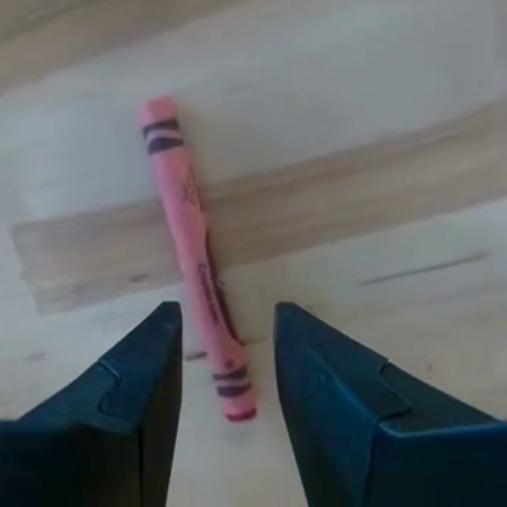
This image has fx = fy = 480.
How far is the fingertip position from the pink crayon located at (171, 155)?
4.2 centimetres
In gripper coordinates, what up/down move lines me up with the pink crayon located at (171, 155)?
up by 3.6 centimetres
